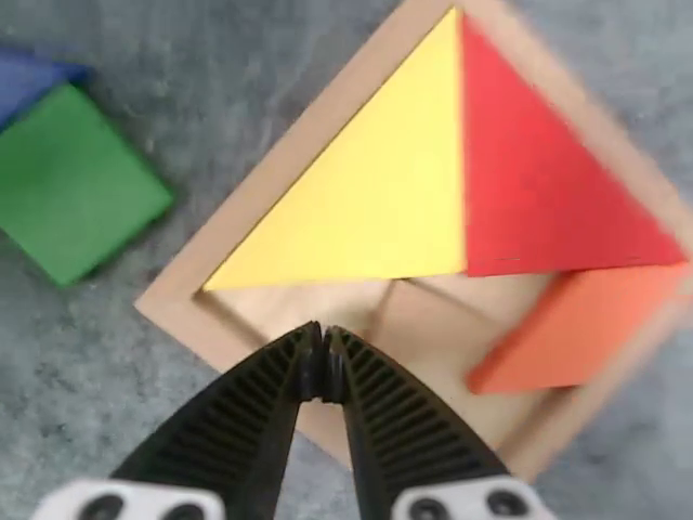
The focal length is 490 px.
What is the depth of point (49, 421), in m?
0.14
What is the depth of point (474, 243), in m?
0.14
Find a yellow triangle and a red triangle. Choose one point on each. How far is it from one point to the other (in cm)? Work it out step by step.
Yellow triangle: pixel (374, 210), depth ≈ 13.7 cm
Red triangle: pixel (547, 210), depth ≈ 14.4 cm
Offset across the image ≈ 5.1 cm
Depth offset = 14.4 − 13.7 = 0.7 cm
Distance = √(offset across the image² + depth offset²) = √(5.1² + 0.7²) = 5.1 cm
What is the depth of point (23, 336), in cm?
13.2
